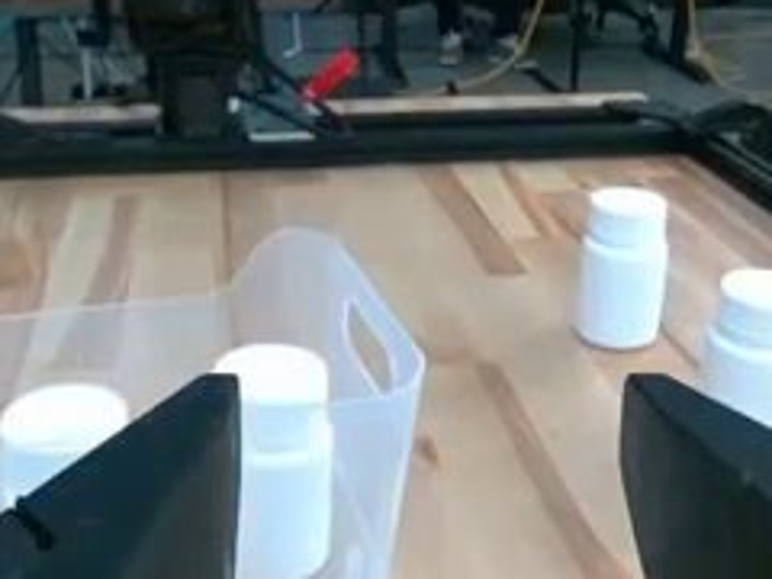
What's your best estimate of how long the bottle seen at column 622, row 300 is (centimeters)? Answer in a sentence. At its longest, the bottle seen at column 622, row 300 measures roughly 7.8 centimeters.
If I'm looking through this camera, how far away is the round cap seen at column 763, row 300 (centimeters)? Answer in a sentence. The camera sees the round cap seen at column 763, row 300 at a depth of 39.5 centimeters.
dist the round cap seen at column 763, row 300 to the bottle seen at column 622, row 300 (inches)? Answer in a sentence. The direct distance between the round cap seen at column 763, row 300 and the bottle seen at column 622, row 300 works out to 4.3 inches.
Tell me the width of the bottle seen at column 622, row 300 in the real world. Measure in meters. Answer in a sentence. The real-world width of the bottle seen at column 622, row 300 is close to 0.038 meters.
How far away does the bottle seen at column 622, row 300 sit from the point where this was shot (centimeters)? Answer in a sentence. The distance between the lens and the bottle seen at column 622, row 300 is 50.0 centimeters.
